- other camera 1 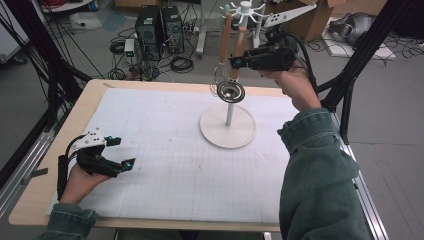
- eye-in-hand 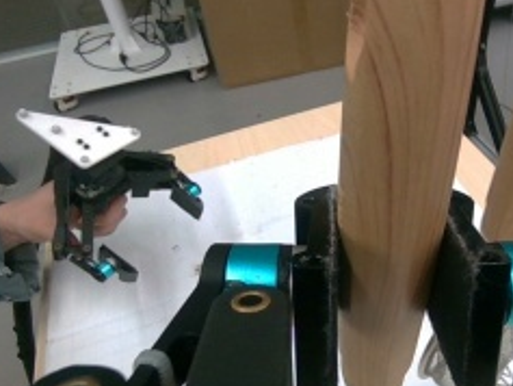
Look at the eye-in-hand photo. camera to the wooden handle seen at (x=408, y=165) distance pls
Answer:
7.4 cm
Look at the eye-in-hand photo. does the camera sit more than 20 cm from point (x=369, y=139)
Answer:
No
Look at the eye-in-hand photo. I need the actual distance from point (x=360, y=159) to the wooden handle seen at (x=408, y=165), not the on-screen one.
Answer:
0.8 cm
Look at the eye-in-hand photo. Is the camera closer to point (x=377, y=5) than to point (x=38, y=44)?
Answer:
Yes
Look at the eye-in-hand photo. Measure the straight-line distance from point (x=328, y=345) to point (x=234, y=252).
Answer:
2.3 cm
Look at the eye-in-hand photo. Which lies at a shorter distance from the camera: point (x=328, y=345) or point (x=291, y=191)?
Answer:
Point (x=328, y=345)
